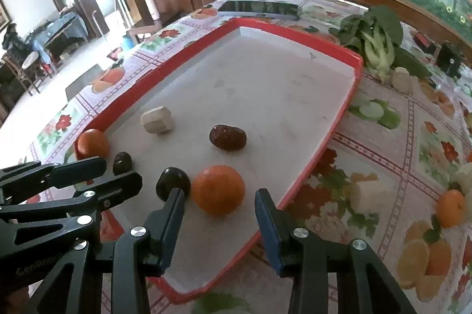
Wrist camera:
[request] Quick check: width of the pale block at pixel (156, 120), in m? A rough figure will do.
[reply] 0.03 m
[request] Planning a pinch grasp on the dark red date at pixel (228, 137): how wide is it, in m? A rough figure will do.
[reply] 0.02 m
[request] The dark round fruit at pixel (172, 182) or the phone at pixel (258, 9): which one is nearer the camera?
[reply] the dark round fruit
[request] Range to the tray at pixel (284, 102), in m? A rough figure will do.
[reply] 0.20 m
